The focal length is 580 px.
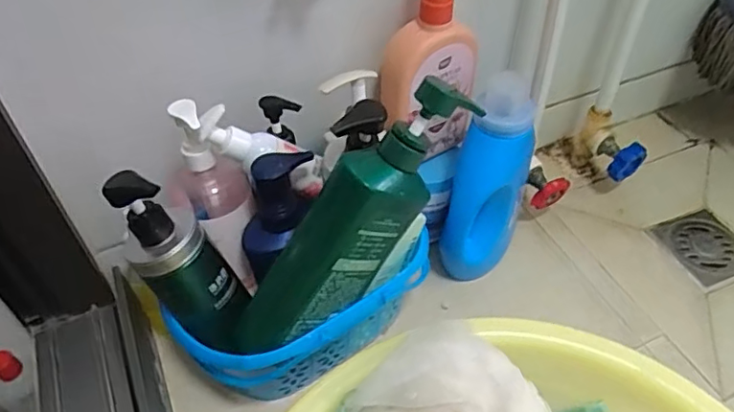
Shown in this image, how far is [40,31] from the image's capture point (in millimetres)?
448

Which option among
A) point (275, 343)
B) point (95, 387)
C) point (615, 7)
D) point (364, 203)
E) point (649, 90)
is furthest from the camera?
point (649, 90)

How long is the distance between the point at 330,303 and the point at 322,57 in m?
0.242

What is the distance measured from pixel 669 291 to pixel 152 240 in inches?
22.80

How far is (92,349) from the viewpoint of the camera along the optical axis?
628 mm

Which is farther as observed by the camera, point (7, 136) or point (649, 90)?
point (649, 90)

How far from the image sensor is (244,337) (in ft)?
1.612

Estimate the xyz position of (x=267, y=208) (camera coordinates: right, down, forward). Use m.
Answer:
(-0.085, 0.002, 0.500)

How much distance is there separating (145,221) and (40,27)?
167mm

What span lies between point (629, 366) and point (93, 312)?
0.535 m

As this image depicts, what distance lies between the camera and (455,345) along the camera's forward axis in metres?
0.416

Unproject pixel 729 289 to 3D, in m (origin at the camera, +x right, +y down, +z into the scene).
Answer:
(0.430, 0.099, 0.692)

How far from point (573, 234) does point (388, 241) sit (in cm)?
36.9

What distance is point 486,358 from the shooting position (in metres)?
0.410

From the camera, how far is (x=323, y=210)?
0.465 meters

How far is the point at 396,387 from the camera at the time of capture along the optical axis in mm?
405

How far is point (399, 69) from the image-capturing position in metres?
0.572

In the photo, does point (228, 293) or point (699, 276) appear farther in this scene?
point (699, 276)

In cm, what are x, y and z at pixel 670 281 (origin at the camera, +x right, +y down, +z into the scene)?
(36.5, 9.0, 70.2)

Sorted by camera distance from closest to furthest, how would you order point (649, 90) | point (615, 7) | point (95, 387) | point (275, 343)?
point (275, 343) → point (95, 387) → point (615, 7) → point (649, 90)

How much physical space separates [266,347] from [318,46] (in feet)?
0.933

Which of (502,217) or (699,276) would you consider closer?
(502,217)

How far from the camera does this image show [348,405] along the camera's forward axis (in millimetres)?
409
